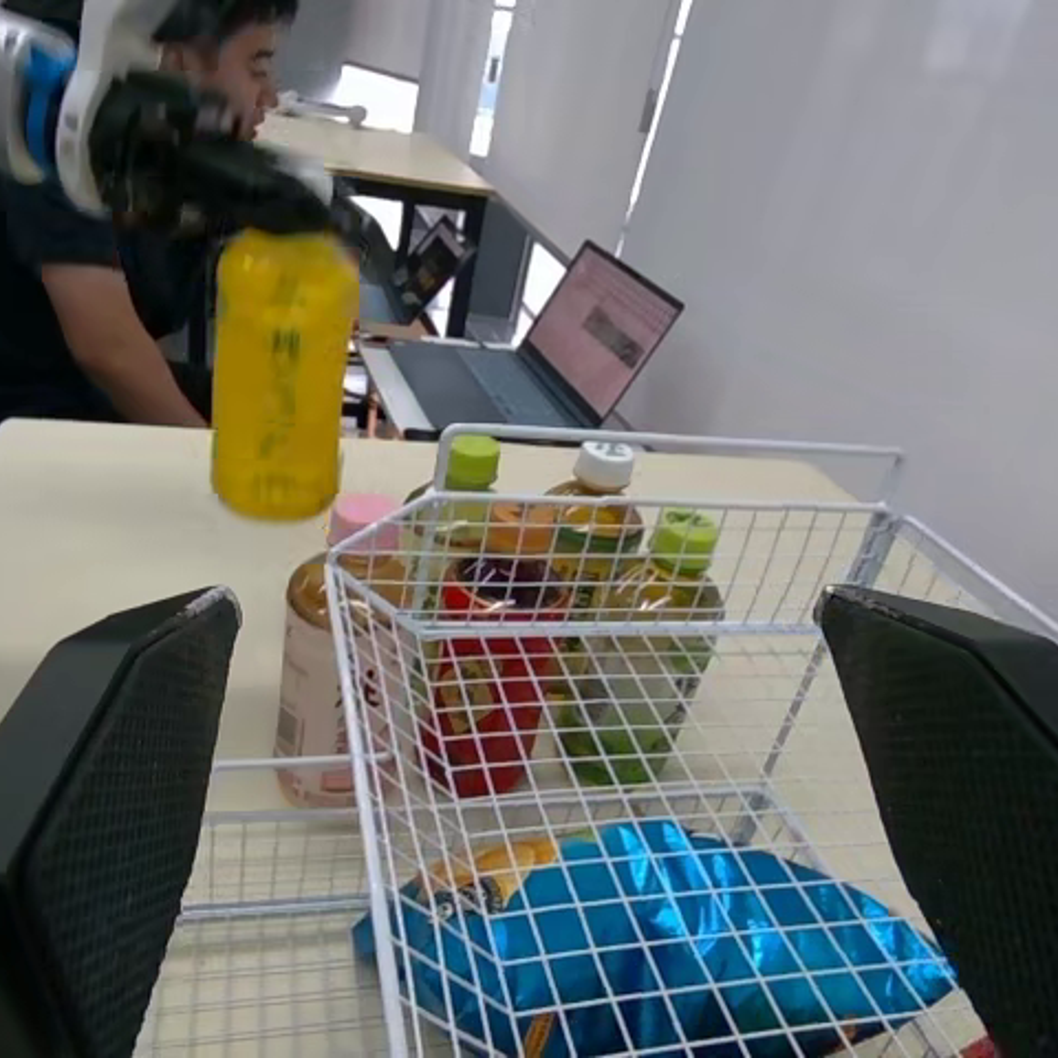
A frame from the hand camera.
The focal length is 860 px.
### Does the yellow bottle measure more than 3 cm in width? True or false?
True

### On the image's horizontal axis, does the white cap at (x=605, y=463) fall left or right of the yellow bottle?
right

